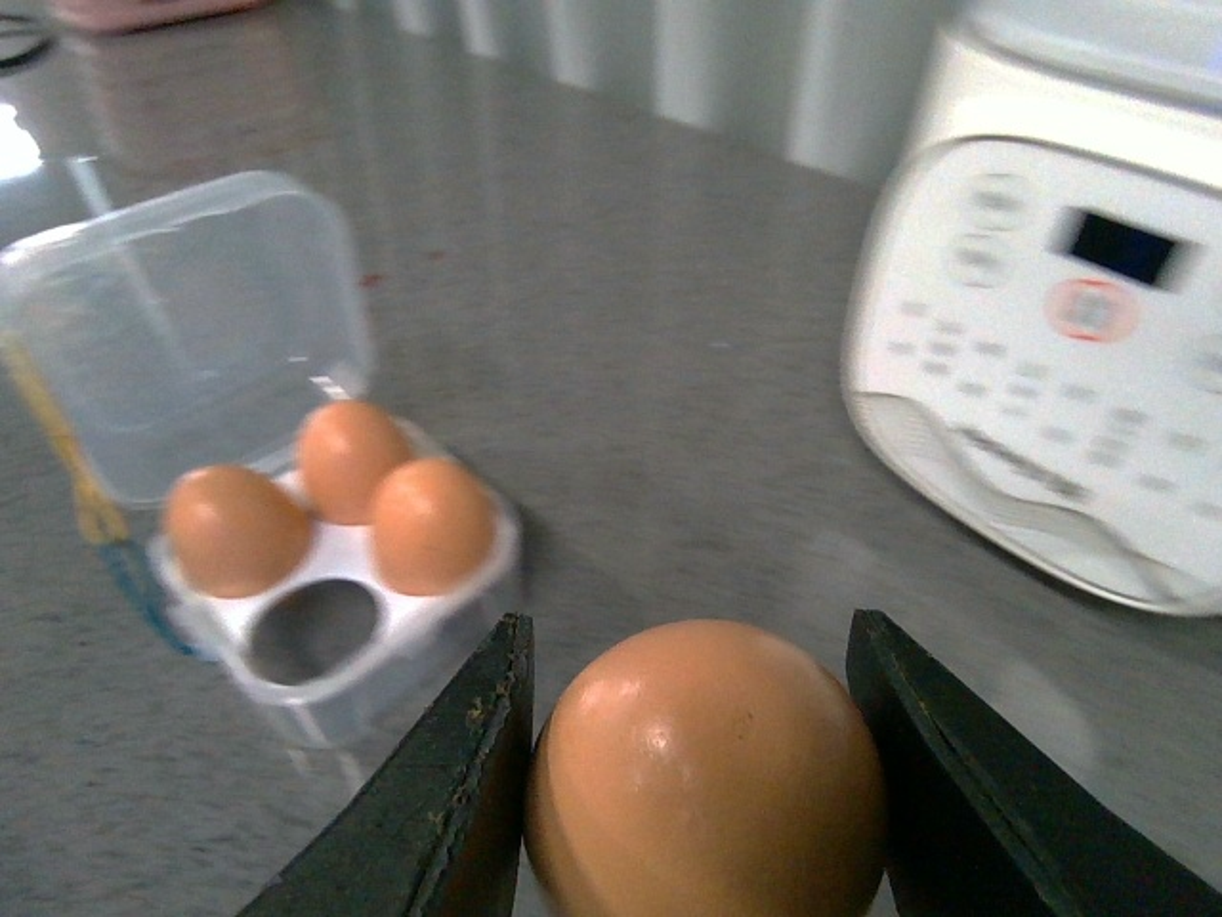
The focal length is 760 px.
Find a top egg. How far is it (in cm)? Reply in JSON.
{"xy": [350, 444], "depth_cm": 26.2}
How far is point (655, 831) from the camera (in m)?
0.073
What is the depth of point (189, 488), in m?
0.240
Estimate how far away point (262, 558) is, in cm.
24.2
